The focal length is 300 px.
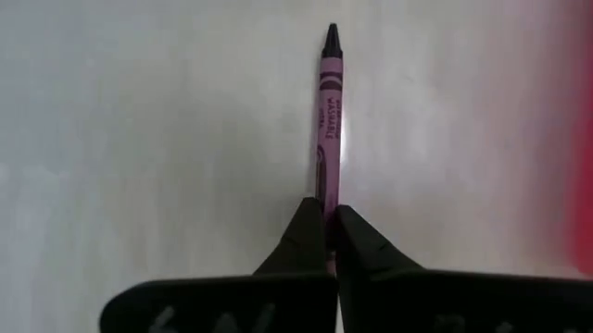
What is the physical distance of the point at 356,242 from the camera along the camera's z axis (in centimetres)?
7.4

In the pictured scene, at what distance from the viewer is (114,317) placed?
36 mm

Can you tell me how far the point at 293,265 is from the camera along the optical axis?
6.3 centimetres

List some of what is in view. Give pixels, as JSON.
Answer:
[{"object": "thin purple wax crayon", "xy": [329, 121]}]

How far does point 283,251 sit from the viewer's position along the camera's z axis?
69 mm

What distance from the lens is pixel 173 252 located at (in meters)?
0.130

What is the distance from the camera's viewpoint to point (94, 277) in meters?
0.128

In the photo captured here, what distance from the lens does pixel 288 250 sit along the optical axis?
0.228ft

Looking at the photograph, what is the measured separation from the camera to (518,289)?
36mm
